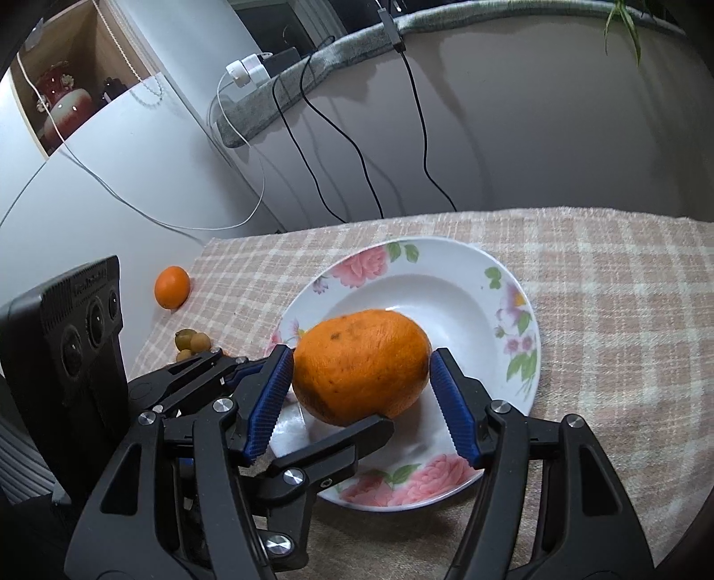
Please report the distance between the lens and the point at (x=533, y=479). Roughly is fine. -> 9 centimeters
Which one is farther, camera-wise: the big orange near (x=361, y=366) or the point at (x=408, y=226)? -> the point at (x=408, y=226)
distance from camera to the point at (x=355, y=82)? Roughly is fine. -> 32 centimeters
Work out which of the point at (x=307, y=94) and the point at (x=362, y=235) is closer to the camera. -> the point at (x=362, y=235)
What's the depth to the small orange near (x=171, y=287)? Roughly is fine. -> 38 centimeters
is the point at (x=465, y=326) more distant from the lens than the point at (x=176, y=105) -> no
